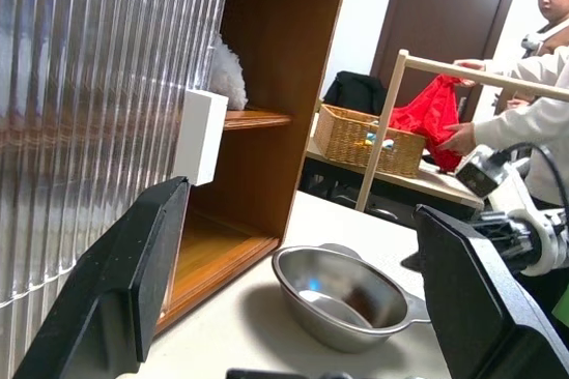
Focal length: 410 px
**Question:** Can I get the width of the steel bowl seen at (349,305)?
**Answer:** 13.6 centimetres

